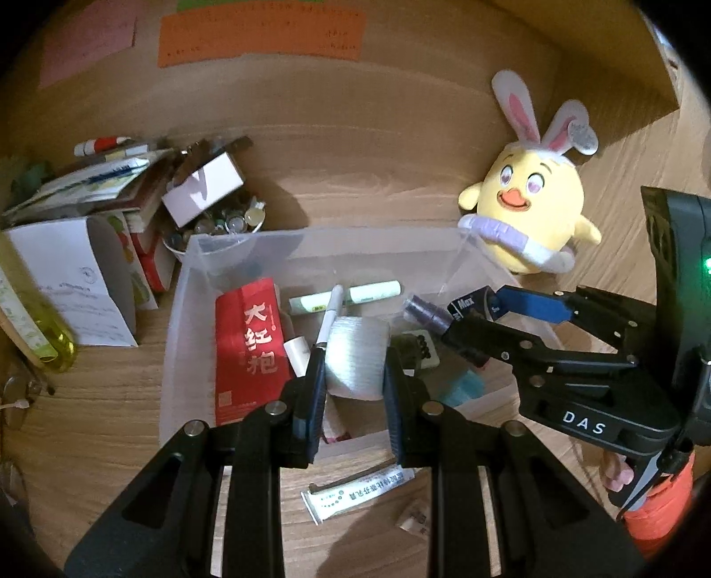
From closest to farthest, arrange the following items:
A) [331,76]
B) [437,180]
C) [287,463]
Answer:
1. [287,463]
2. [331,76]
3. [437,180]

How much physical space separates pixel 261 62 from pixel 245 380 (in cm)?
28.0

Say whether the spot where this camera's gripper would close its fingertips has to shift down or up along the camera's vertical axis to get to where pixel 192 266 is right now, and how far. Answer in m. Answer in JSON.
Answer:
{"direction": "up", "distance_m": 0.050}

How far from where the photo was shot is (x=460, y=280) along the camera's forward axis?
27.8 centimetres

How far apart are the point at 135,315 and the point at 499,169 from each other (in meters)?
0.457

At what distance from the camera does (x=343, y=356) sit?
10.7 cm

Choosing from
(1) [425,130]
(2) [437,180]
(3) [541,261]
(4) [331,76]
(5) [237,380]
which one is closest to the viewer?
(5) [237,380]

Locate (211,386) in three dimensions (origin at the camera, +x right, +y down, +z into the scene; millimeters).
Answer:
(-98, 67, 159)

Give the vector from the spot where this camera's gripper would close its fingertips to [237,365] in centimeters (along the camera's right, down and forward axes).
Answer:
(-8.0, 1.8, 3.7)

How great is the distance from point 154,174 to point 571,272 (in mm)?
531

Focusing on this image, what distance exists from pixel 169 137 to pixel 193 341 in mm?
219

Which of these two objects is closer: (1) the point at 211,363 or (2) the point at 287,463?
(2) the point at 287,463

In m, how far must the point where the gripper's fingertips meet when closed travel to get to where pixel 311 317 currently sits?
0.116

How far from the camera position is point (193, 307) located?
15.8 centimetres

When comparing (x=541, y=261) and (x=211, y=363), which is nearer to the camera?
(x=211, y=363)

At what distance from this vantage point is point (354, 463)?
158mm

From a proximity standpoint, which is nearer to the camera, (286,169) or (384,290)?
(384,290)

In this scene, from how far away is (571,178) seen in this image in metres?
0.239

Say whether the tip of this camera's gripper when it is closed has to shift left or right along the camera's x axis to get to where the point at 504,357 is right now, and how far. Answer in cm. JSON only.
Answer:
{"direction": "right", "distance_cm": 7.7}

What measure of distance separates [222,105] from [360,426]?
315mm

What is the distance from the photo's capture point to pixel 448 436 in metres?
0.065

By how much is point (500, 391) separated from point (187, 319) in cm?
18.7

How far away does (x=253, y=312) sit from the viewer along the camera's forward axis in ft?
0.618

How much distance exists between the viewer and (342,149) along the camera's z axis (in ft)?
0.939

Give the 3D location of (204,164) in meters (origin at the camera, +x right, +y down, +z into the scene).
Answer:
(-0.128, -0.105, 0.189)

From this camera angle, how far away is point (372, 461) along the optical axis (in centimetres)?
16.1

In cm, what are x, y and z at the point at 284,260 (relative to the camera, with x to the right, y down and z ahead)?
(-5.8, -2.3, 21.9)
